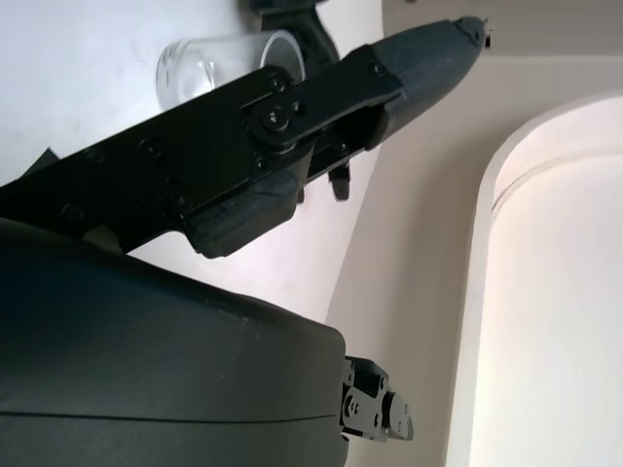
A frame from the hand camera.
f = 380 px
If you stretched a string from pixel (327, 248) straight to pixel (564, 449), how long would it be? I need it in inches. roughly 21.9 inches
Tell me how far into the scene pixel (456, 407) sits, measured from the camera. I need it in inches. Maybe 25.0 inches.
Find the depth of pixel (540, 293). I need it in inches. 31.2 inches from the camera.
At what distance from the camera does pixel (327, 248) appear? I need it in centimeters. That's 66.3 centimeters.
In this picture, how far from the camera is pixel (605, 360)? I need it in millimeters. About 718 millimeters.
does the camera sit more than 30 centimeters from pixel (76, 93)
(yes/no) No.
